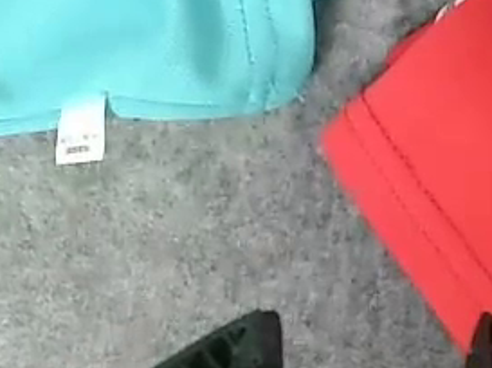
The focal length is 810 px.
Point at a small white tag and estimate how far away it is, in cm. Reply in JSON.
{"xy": [82, 121], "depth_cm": 21.7}
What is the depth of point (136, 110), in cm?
20.8
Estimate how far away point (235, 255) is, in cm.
24.1
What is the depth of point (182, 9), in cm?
19.6
